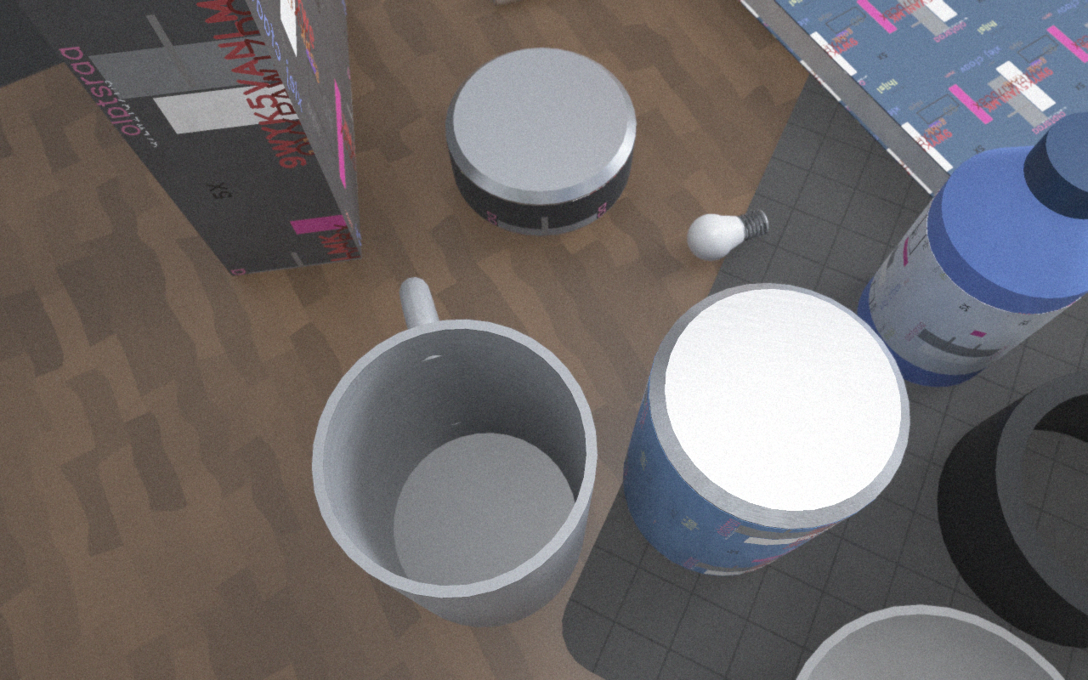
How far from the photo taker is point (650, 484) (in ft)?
0.877

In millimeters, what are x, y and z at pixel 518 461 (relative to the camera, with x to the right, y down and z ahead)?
(-11, 50, 337)

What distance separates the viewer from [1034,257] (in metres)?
0.264

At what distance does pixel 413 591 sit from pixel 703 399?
0.094 meters

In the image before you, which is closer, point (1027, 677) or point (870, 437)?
point (870, 437)

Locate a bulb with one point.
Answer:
(724, 233)

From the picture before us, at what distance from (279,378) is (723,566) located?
19.9 cm

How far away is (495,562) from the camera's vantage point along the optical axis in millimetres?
322

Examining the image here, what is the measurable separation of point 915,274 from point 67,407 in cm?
34.7

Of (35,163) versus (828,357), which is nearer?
(828,357)

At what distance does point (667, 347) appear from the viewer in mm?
242

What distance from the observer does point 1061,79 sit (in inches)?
15.26

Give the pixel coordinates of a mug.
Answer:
(458, 466)

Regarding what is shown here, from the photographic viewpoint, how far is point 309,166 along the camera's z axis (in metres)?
0.310

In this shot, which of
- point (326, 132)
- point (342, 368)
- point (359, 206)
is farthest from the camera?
point (359, 206)

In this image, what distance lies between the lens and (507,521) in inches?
12.90

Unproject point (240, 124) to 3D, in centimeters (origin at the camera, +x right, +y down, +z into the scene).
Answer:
(-10.4, -7.4, 28.3)

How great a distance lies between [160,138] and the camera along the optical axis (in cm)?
28.4

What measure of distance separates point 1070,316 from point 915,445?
9.7 cm
